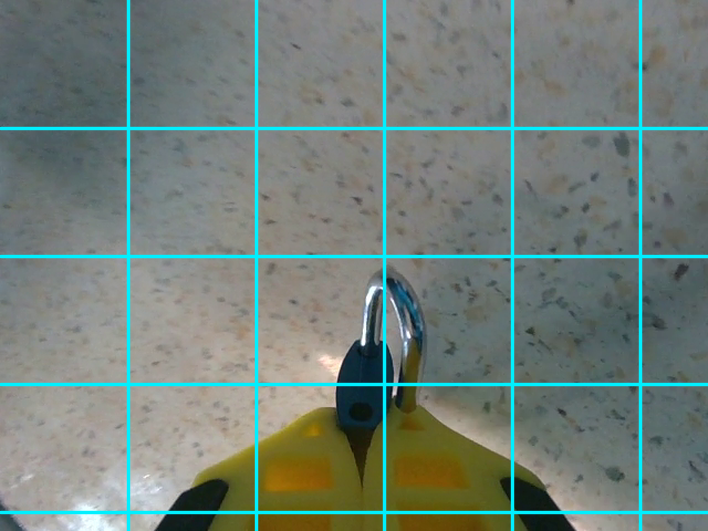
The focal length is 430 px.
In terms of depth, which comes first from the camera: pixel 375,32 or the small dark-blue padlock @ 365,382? The small dark-blue padlock @ 365,382
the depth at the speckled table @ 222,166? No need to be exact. ~0.14 metres
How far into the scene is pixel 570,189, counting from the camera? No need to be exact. ~0.10 metres
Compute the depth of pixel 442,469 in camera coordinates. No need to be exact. ~0.07 metres
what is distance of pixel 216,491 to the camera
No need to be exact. ~0.06 metres
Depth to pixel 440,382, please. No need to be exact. ~0.11 metres
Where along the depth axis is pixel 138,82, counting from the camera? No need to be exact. ~0.15 metres
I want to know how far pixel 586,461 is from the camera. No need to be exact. ~0.10 metres
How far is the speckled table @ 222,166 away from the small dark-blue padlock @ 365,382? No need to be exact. ~0.09 metres
